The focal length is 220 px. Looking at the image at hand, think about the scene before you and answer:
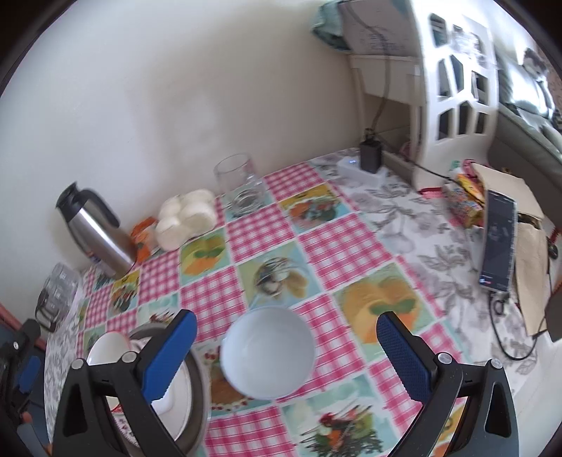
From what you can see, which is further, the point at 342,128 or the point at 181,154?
the point at 342,128

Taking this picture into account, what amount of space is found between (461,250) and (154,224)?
0.70 m

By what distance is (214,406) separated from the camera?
233mm

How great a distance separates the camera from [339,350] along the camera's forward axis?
25.4 cm

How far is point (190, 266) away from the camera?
411 mm

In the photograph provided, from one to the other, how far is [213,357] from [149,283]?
0.25 metres

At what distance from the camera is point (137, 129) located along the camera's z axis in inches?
15.22

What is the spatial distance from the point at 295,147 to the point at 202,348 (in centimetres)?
54.7

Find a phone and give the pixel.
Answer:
(498,242)

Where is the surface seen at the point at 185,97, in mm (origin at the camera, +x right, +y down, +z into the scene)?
(-240, -362, 387)

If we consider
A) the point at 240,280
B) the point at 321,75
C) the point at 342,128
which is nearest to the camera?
the point at 240,280

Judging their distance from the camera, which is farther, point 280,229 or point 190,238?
point 190,238

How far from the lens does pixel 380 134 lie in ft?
1.88

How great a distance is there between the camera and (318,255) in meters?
0.36

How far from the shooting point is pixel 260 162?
0.57 m

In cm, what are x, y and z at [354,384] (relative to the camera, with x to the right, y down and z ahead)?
(8.7, 16.9, 22.0)

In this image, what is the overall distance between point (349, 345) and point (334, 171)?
402mm

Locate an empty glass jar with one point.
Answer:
[241, 190]

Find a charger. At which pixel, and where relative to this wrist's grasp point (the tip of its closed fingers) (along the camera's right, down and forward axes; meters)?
(370, 154), offset (0.175, -0.228, 0.261)

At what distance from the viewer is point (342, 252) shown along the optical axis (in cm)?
35.0
